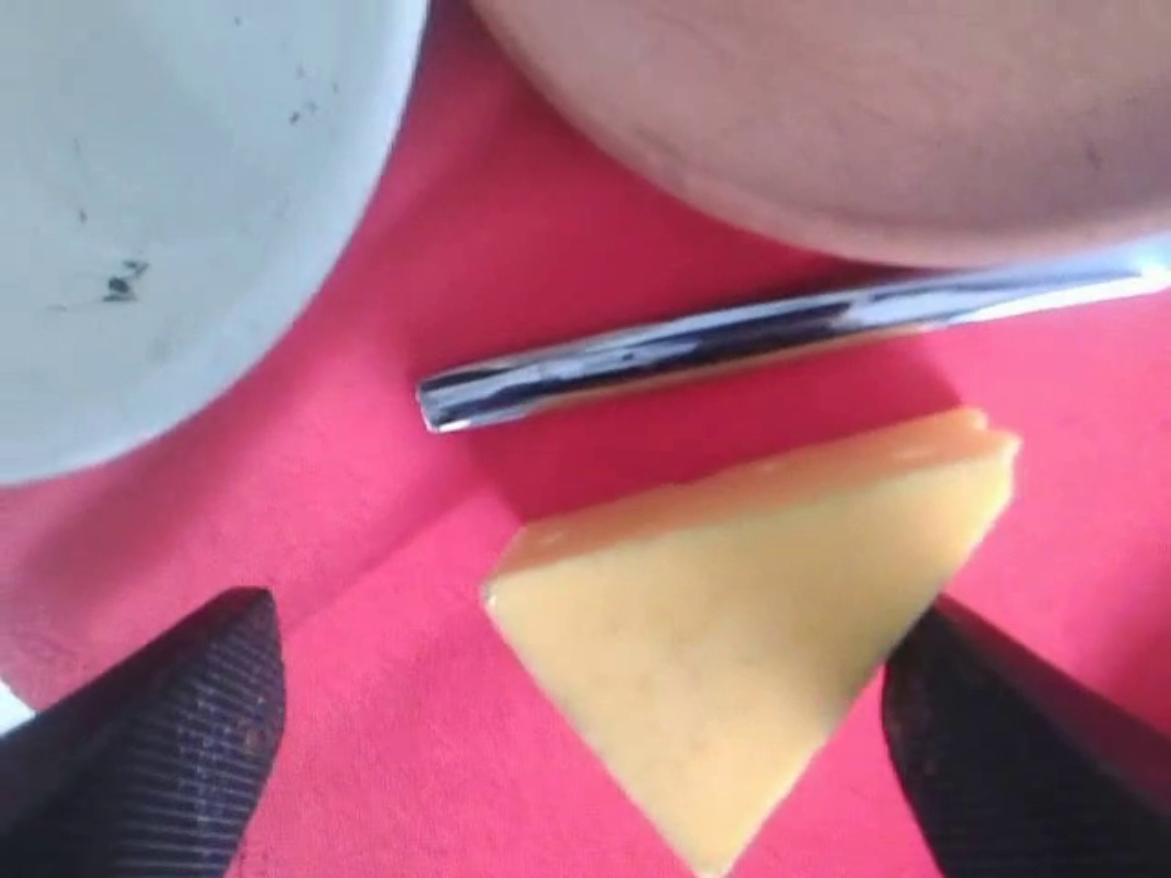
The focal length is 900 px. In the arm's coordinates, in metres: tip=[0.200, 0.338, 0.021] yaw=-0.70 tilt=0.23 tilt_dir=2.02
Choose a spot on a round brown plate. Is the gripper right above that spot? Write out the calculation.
Round brown plate: pixel (924, 132)
Going straight down, the gripper lands at: (593, 656)
Error right in the picture: about 0.039 m
Error up in the picture: about 0.068 m
Picture right, in the arm's axes = (cos(yaw), sin(yaw)) = (cos(-0.70), sin(-0.70)) = (0.765, -0.644)
Picture up, in the arm's axes = (-sin(yaw), cos(yaw)) = (0.644, 0.765)
Move = error right * picture right + error up * picture up = 0.039 * (0.765, -0.644) + 0.068 * (0.644, 0.765) = (0.074, 0.027) m
Target = tip + move = (0.200, 0.338) + (0.074, 0.027) = (0.274, 0.365) m
Length of the move = sqrt(0.074^2 + 0.027^2) = 0.079 m
Lined up (within 0.02 m)? 0.079 >= 0.02, so no
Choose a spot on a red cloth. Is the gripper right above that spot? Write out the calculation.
Red cloth: pixel (429, 763)
Going straight down, the gripper lands at: (593, 656)
Error right in the picture: about -0.034 m
Error up in the picture: about -0.042 m
Picture right, in the arm's axes = (cos(yaw), sin(yaw)) = (cos(-0.70), sin(-0.70)) = (0.765, -0.644)
Picture up, in the arm's axes = (-sin(yaw), cos(yaw)) = (0.644, 0.765)
Move = error right * picture right + error up * picture up = -0.034 * (0.765, -0.644) + (-0.042) * (0.644, 0.765) = (-0.053, -0.010) m
Target = tip + move = (0.200, 0.338) + (-0.053, -0.010) = (0.147, 0.328) m
Length of the move = sqrt((-0.053)^2 + (-0.010)^2) = 0.054 m
Lined up (within 0.02 m)? 0.054 >= 0.02, so no
